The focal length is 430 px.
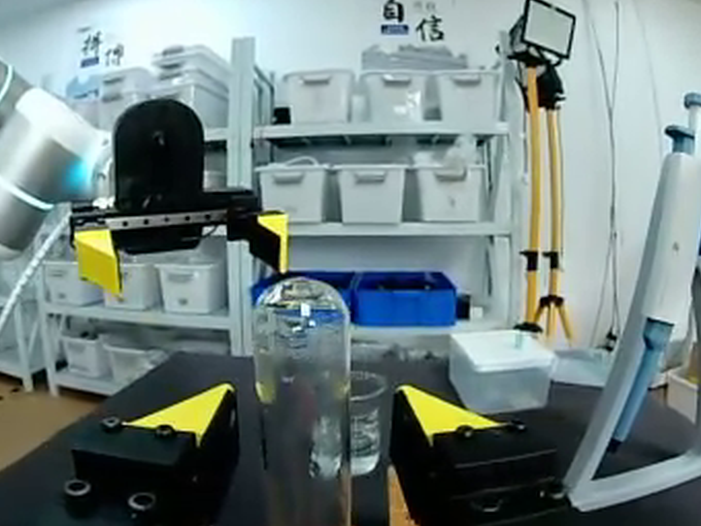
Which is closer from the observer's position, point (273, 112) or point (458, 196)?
point (458, 196)

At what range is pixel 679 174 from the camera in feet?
0.663

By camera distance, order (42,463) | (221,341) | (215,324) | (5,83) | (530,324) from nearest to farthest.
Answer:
1. (42,463)
2. (5,83)
3. (530,324)
4. (215,324)
5. (221,341)

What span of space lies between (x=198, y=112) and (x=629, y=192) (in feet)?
8.040

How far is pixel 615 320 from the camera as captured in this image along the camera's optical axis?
228.3 cm

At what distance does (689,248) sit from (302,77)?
68.67 inches

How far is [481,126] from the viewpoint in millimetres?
1697

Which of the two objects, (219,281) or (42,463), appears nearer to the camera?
(42,463)

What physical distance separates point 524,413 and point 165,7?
9.416 feet

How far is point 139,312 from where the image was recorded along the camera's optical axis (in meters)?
1.881

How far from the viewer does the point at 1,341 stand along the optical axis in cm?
216.1

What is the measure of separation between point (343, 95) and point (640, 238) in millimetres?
1982

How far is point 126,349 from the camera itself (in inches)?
74.31

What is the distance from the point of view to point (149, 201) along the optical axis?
0.283m

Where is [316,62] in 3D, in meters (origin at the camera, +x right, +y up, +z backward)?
(-0.178, 1.109, -2.235)

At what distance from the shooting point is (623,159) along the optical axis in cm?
220.7

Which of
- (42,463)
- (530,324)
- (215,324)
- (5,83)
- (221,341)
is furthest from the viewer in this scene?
(221,341)

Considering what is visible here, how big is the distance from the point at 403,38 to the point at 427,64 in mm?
211

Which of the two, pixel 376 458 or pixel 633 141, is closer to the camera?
pixel 376 458

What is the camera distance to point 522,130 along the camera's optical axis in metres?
1.668

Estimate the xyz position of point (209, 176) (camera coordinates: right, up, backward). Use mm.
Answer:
(-625, 382, -1833)

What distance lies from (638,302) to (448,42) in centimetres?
233.3

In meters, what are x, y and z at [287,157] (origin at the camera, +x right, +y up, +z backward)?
(-0.319, 0.538, -2.166)
